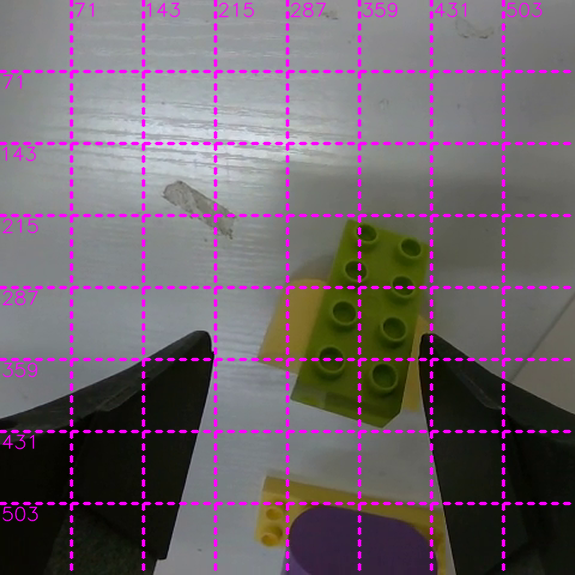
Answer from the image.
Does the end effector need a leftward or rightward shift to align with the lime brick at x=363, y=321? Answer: right
